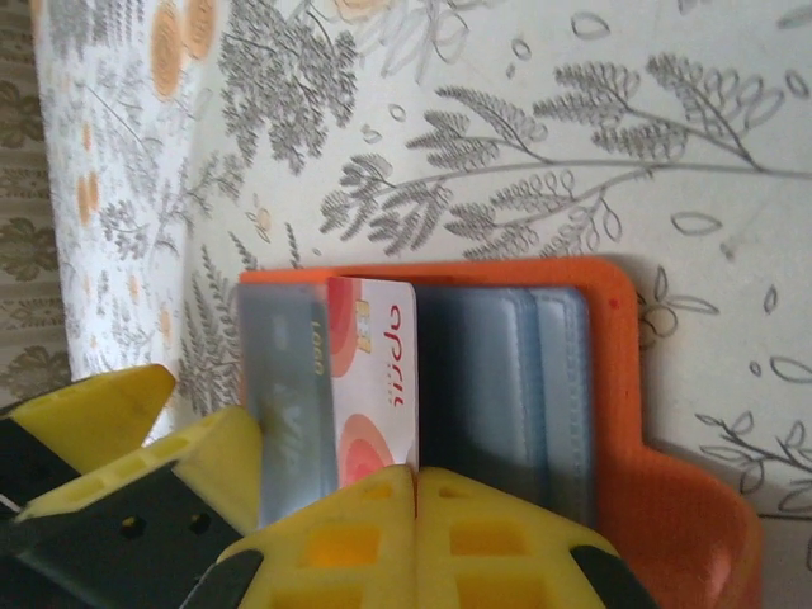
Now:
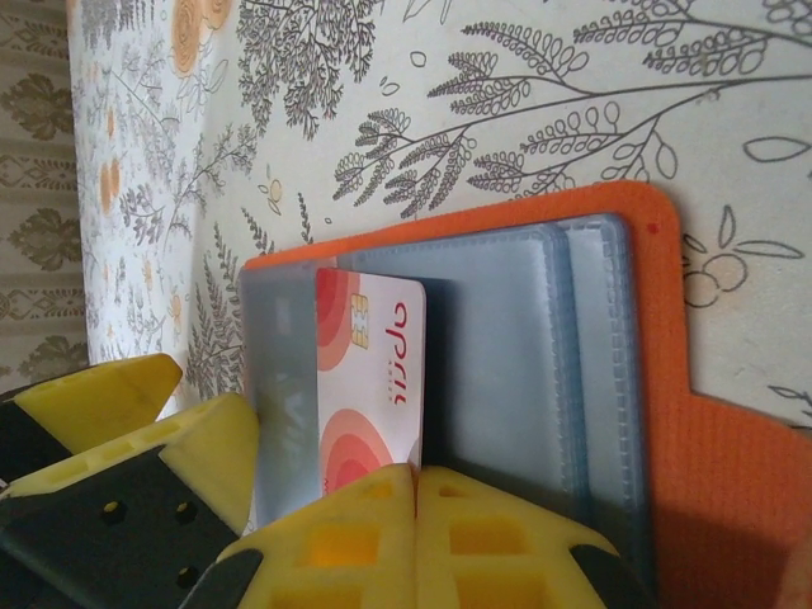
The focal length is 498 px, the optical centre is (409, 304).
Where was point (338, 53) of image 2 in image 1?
[321, 98]
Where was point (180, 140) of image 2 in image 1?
[163, 161]
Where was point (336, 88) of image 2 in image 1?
[321, 130]
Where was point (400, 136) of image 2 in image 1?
[382, 180]
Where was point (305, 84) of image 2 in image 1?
[289, 122]
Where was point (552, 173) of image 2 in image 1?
[518, 226]
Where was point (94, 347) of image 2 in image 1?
[76, 357]
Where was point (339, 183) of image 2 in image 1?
[326, 217]
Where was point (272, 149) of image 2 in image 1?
[259, 179]
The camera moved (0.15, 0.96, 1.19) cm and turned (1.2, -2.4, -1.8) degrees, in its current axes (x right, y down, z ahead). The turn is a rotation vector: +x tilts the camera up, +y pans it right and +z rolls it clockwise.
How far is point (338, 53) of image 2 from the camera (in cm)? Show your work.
Match in image 1: (321, 98)
Lens distortion: small
Corrected for the turn = (321, 98) rotated by (-1.2, 2.4, 1.8) degrees = (349, 109)
Disparity in y = 109 - 53 = 56 px
Pixels from centre = 109 - 304 = -195 px
Depth = (focal length · move down - pixels from centre · move ahead) / disparity = (498 · 0.96 - (-195) · 1.19) / 56 = (478.08 - (-232.05)) / 56 = 710.13 / 56 = 12.7 cm
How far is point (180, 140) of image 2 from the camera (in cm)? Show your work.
Match in image 1: (163, 161)
Lens distortion: small
Corrected for the turn = (163, 161) rotated by (-1.2, 2.4, 1.8) degrees = (194, 168)
Disparity in y = 168 - 140 = 28 px
Pixels from centre = 168 - 304 = -136 px
Depth = (focal length · move down - pixels from centre · move ahead) / disparity = (498 · 0.96 - (-136) · 1.19) / 28 = (478.08 - (-161.84)) / 28 = 639.92 / 28 = 22.9 cm
